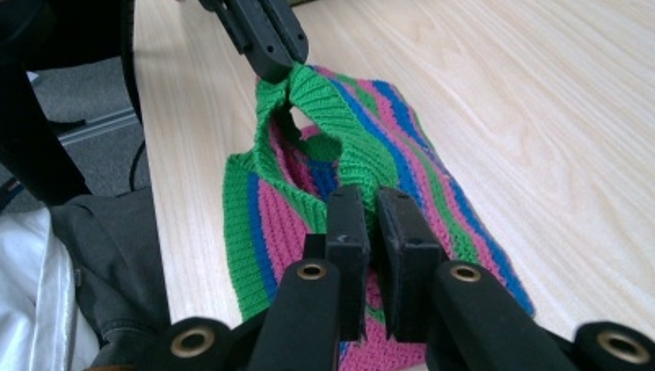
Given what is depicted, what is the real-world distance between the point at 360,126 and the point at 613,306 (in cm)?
16.0

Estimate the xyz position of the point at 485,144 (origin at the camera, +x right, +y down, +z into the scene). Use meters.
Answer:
(0.106, -0.027, 0.237)

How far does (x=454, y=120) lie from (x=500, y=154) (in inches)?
1.58

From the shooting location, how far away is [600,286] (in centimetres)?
18.1

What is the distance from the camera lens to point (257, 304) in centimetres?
18.5

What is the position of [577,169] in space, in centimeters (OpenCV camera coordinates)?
(15.7, -1.0, 21.9)

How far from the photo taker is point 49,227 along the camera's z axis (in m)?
0.310

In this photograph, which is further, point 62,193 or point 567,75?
point 62,193

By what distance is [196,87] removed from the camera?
0.297m

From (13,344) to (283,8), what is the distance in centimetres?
27.4

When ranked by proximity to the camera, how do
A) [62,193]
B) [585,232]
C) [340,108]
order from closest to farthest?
[340,108]
[585,232]
[62,193]

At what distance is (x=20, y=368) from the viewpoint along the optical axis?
0.229 metres

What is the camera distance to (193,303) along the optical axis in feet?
0.648

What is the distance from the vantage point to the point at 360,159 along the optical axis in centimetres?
11.4

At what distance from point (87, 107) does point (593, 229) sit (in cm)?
139.9

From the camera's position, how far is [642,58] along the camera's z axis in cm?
26.5

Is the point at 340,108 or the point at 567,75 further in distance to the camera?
the point at 567,75

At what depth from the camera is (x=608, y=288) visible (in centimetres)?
18.0

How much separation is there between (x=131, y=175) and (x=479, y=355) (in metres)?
1.122

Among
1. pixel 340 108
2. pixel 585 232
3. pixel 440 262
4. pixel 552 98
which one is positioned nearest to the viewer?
pixel 440 262

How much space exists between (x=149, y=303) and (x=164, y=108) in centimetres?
16.5

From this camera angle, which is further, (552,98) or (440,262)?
(552,98)

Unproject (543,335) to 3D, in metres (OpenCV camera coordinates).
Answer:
(0.032, 0.022, 0.052)
